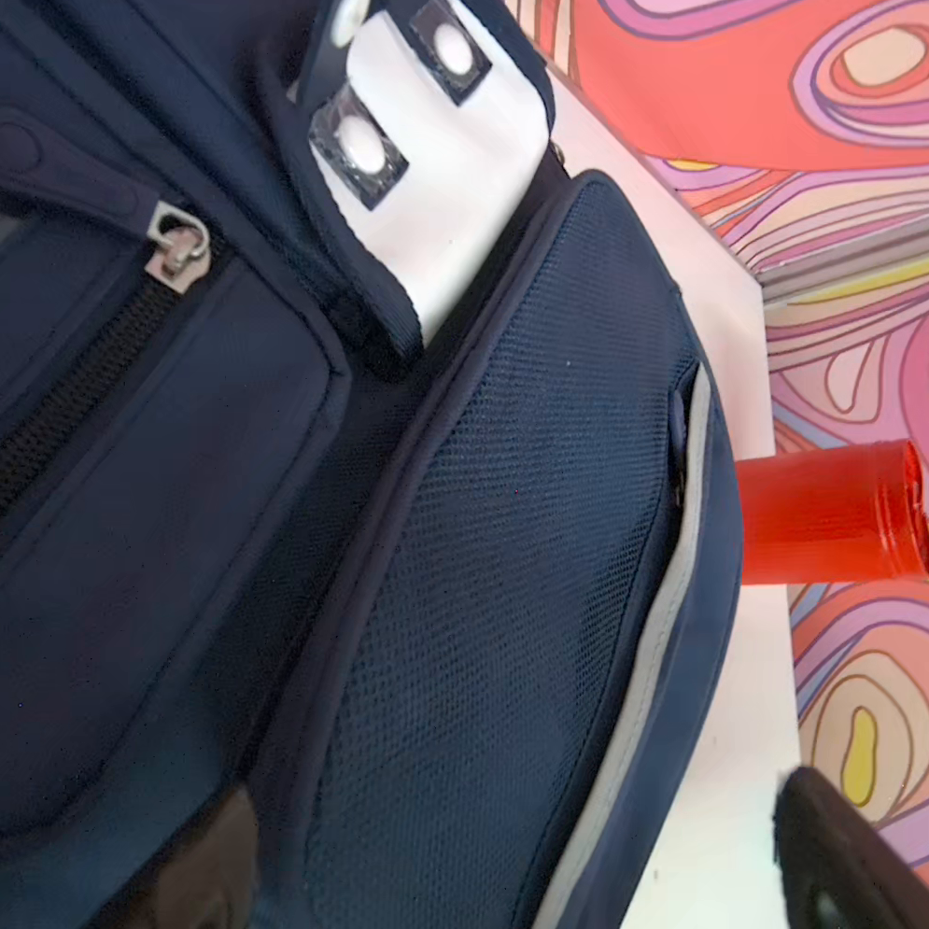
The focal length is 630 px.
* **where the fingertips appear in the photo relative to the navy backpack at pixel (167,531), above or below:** Below
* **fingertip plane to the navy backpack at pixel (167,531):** 33 mm
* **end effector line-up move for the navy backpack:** Left 58 mm, up 28 mm
